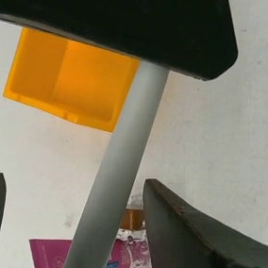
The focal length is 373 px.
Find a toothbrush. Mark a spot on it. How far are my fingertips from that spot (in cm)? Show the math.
Where the fingertips would meet: at (72, 185), depth ≈ 14.9 cm
Toothbrush: at (111, 195), depth ≈ 11.3 cm
Forward = object depth − fingertip depth = 11.3 − 14.9 = -3.6 cm
Right of the fingertips ≈ 1.3 cm
Down from the fingertips ≈ -0.1 cm
Total distance = √(forward² + right² + down²) = √((-3.6)² + 1.3² + (-0.1)²) = 3.8 cm
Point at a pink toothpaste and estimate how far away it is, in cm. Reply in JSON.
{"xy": [51, 258], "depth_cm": 29.5}
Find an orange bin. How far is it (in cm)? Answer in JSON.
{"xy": [68, 82], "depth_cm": 51.7}
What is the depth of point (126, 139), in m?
0.110
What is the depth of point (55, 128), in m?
0.528
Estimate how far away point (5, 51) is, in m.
0.629
